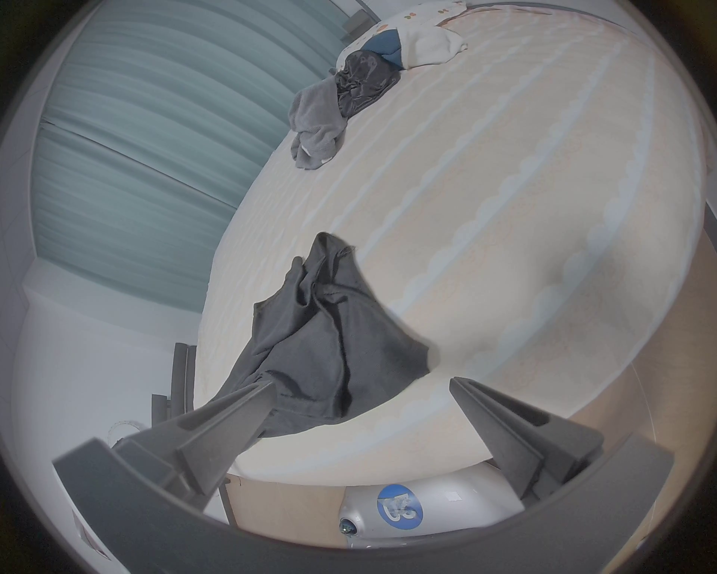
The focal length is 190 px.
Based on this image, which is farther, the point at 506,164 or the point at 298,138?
the point at 298,138

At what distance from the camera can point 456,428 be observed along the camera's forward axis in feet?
0.342

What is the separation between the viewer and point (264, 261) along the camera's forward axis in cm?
40.2

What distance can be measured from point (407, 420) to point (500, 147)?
246 mm

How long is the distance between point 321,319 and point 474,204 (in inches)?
7.09

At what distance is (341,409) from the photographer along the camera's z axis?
15.4 cm

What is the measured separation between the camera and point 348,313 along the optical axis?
0.183m

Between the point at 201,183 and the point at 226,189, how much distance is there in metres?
0.213

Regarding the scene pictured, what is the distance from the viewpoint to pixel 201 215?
1313 millimetres

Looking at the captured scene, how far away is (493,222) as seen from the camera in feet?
0.405

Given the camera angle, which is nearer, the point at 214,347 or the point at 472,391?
the point at 472,391

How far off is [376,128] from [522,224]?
0.288 metres

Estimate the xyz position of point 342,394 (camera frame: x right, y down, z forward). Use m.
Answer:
(-0.014, 0.094, 0.158)

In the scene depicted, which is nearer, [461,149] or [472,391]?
[472,391]

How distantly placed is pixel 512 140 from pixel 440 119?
0.345ft

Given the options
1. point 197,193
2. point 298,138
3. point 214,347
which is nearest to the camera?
point 298,138

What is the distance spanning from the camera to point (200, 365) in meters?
0.702

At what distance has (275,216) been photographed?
17.57 inches

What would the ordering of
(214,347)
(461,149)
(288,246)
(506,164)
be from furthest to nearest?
(214,347) → (288,246) → (461,149) → (506,164)

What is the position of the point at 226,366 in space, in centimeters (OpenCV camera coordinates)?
(-33.9, 20.2, 41.8)

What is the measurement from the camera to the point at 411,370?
5.08 inches

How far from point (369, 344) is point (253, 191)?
110.2cm

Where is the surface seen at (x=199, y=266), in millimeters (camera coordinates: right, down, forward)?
(-1632, -220, 1635)
